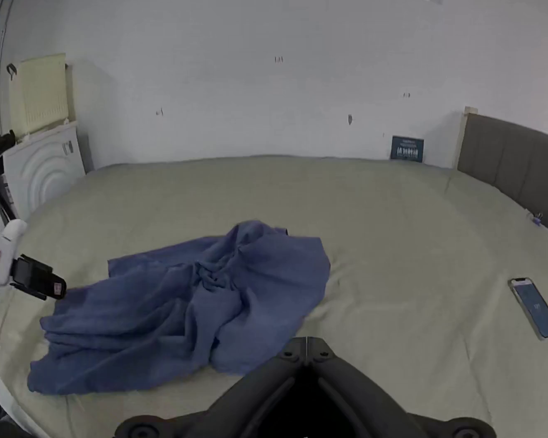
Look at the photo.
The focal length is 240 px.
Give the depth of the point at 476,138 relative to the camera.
747 mm
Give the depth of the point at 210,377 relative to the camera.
217 mm
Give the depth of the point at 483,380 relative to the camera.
157 mm
